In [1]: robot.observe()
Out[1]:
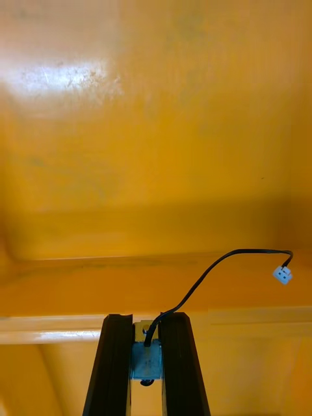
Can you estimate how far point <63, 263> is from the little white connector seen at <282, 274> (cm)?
19.9

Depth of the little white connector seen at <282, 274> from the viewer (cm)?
21.5

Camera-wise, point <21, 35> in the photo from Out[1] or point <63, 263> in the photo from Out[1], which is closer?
point <21, 35> in the photo from Out[1]

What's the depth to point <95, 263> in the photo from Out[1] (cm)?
24.6

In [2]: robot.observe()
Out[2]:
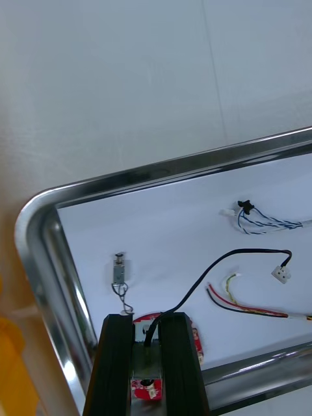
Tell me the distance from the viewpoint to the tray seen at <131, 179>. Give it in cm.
19.1

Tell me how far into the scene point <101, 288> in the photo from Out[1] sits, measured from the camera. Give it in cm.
21.7

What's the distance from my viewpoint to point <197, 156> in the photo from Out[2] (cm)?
19.3

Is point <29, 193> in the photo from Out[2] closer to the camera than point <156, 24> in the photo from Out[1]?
no

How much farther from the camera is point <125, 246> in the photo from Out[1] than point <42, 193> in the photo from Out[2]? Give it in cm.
5.9

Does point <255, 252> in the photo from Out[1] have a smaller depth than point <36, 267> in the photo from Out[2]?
no

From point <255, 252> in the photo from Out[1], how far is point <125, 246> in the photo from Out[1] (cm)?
12.3

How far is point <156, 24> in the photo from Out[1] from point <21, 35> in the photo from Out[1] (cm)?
9.4

